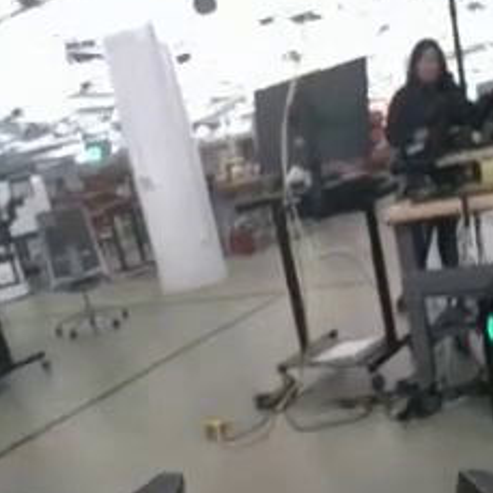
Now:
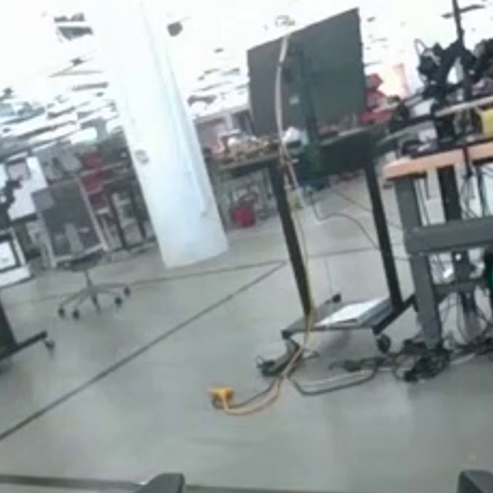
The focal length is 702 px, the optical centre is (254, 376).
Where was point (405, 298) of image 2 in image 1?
[400, 337]
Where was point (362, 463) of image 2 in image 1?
out of view
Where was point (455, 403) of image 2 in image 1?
[447, 446]
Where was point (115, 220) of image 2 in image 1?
[115, 241]
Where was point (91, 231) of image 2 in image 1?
[92, 253]
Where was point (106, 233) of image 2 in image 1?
[106, 255]
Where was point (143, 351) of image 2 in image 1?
[138, 376]
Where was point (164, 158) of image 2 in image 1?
[168, 186]
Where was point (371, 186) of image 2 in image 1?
[370, 225]
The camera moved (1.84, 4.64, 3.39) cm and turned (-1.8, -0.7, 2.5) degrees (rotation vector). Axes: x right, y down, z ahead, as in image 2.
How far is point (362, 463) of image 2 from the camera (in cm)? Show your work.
In image 1: out of view, so can't triangulate
Depth: about 227.2 cm
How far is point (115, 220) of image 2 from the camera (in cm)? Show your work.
In image 1: (115, 241)
Lens distortion: small
With the camera's turn undone = (115, 241) rotated by (1.8, 0.7, -2.5) degrees = (117, 224)
Disparity in y = 224 - 220 = 4 px, too small to triangulate
Depth: about 567.3 cm
